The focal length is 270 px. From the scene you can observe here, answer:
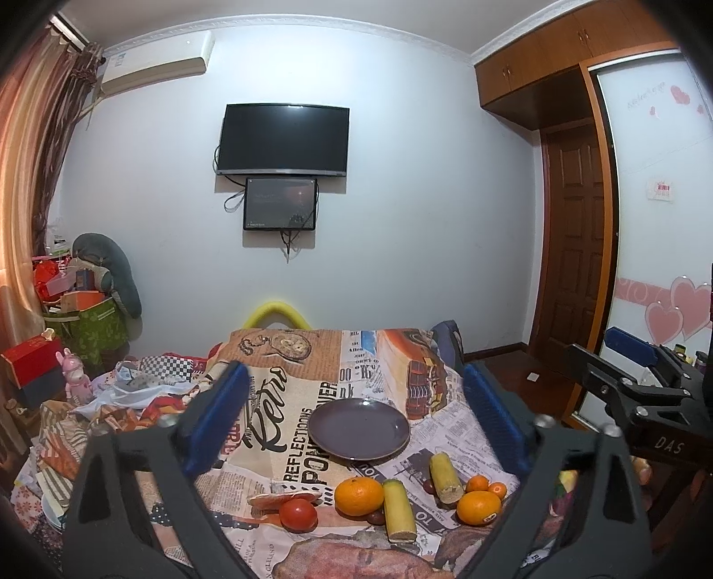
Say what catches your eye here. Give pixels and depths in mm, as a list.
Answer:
- dark purple plate [359, 429]: 484 mm
- red tomato [297, 515]: 243 mm
- newspaper-print tablecloth [285, 401]: 559 mm
- TV [282, 139]: 1311 mm

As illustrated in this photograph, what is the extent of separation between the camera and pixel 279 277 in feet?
4.987

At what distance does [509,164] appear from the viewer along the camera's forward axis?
5.936 feet

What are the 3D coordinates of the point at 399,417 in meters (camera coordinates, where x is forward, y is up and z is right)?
(0.510, -0.267, 0.086)

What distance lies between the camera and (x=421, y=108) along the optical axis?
1543 mm

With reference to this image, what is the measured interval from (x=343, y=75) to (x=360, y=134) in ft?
1.472

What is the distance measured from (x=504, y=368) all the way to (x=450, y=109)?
201.3 centimetres

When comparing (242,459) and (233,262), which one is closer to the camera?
(242,459)

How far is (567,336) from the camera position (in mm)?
1672

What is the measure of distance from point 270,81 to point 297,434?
1.782 m

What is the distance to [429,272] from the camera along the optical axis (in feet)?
5.813

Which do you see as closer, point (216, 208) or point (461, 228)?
point (216, 208)

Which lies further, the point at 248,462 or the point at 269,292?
the point at 269,292

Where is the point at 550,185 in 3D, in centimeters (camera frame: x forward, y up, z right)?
(176.7, 85.2, 162.7)

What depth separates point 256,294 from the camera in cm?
150.1

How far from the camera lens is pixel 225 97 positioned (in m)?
1.214

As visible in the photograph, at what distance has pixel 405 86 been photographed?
58.37 inches

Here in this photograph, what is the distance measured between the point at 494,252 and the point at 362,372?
1.654 metres
